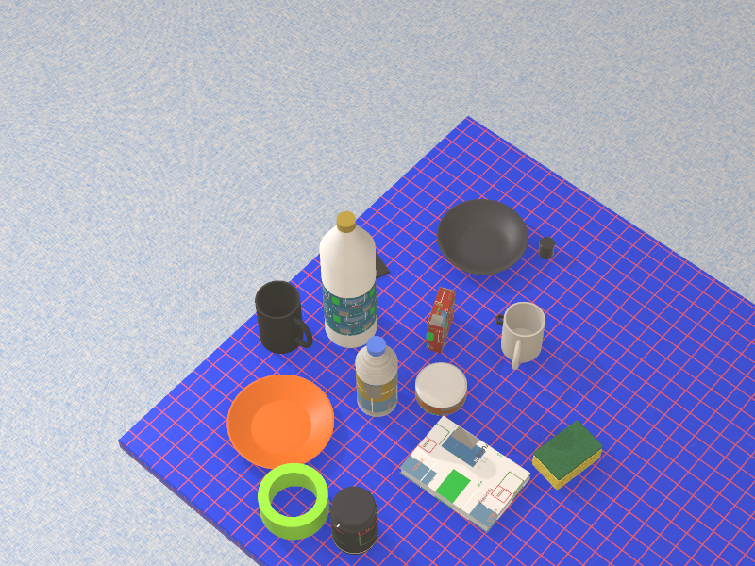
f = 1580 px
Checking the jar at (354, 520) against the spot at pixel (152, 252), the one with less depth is the jar at (354, 520).
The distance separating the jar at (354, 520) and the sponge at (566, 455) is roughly 0.37 m.
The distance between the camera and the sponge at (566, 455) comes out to 2.50 m.
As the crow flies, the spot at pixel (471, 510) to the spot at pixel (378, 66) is 1.84 m.
